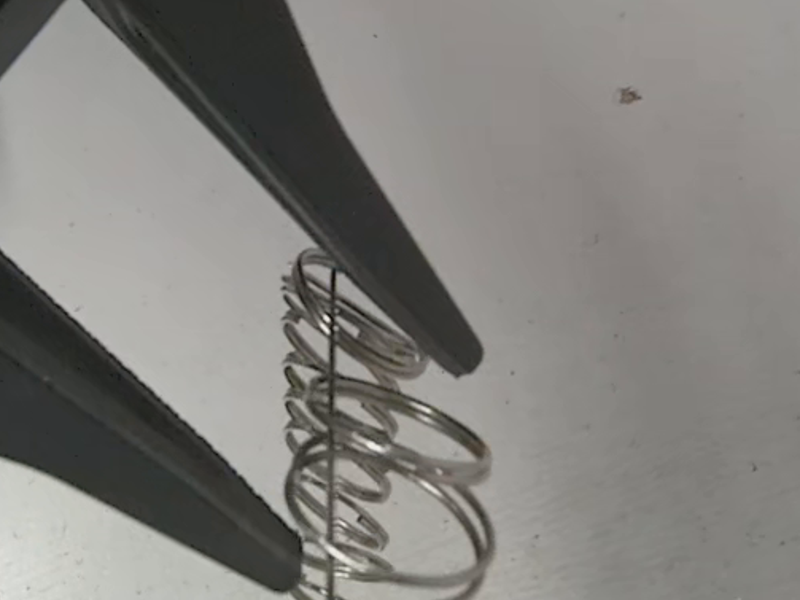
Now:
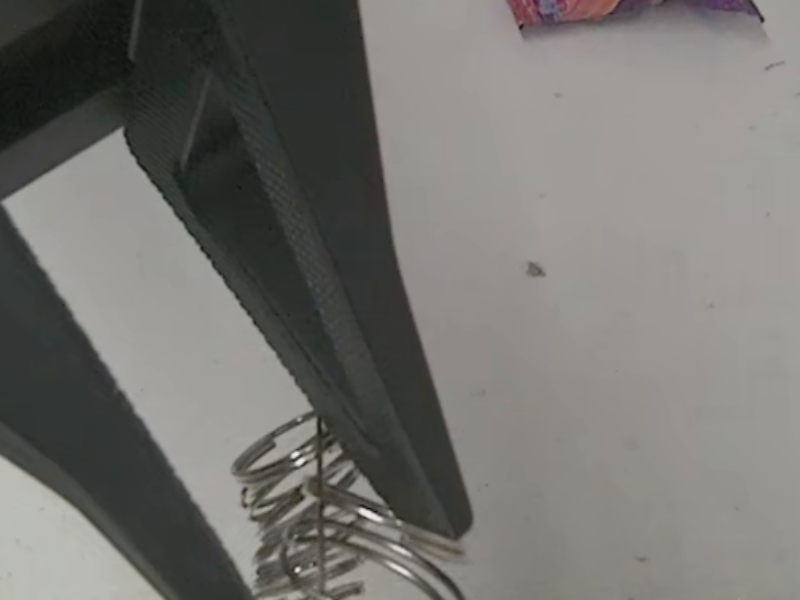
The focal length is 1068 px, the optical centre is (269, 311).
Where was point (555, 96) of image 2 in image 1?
out of view
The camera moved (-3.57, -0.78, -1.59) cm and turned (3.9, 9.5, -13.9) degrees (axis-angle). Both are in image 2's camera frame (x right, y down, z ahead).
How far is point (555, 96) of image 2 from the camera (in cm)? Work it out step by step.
Match in image 1: out of view, so can't triangulate
Depth by eye: about 60.4 cm
